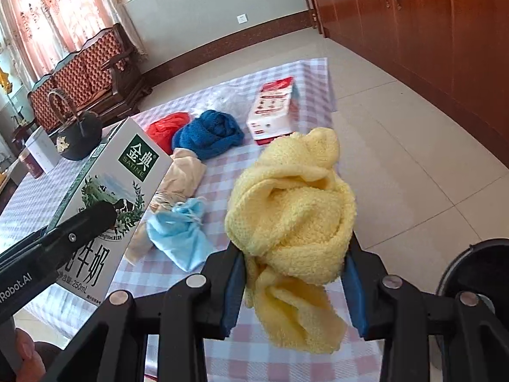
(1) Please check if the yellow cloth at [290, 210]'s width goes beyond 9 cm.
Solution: no
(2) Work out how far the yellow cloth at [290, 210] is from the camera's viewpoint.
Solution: about 9.1 cm
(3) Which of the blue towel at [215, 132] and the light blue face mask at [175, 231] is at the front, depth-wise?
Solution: the light blue face mask
